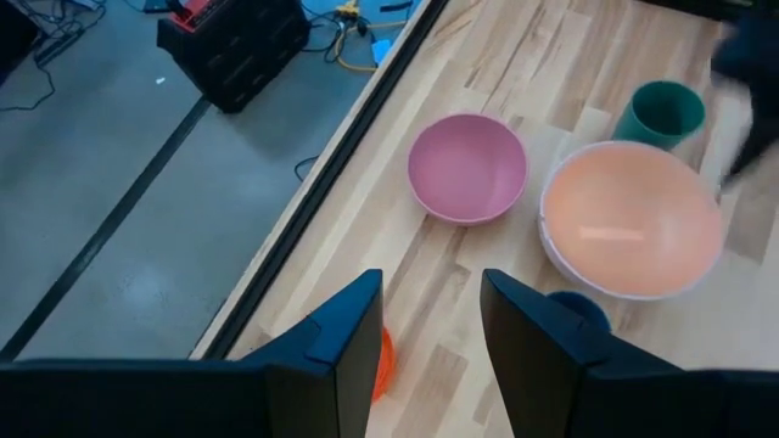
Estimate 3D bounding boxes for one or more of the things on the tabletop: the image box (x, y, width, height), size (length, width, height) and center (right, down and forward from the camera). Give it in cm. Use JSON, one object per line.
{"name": "pink bowl", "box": [408, 114, 120, 111], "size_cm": [14.7, 12.6, 5.9], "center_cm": [10.2, -6.4, 52.6]}

